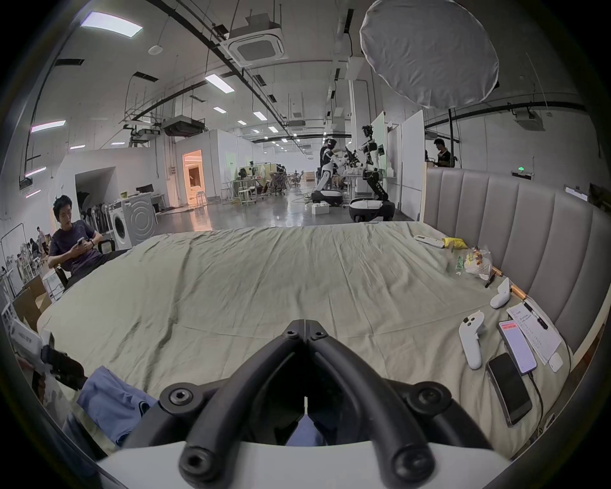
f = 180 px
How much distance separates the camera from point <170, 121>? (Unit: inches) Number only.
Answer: 168.1
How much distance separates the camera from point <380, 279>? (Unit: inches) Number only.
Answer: 19.6
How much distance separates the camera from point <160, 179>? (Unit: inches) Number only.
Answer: 213.8
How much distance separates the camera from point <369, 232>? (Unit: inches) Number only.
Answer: 34.5
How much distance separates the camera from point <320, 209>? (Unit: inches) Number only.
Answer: 135.4
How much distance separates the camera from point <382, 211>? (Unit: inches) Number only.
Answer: 99.2
